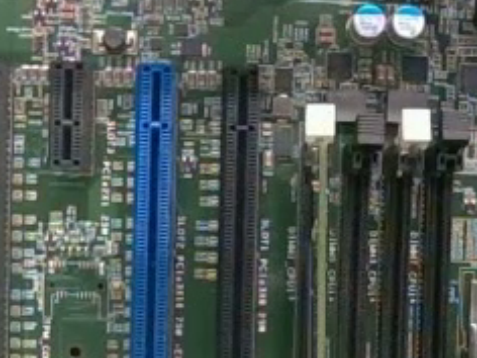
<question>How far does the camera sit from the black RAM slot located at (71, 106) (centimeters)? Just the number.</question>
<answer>19.4</answer>
